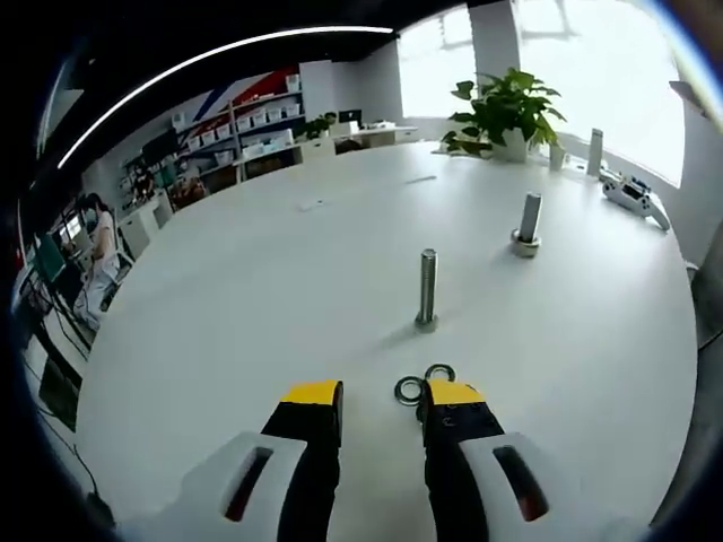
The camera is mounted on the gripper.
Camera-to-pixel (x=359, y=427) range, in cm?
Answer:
11.0
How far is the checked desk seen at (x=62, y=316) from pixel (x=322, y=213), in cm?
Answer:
not visible
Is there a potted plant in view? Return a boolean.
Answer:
true
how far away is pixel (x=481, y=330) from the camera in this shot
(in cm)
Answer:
15.5
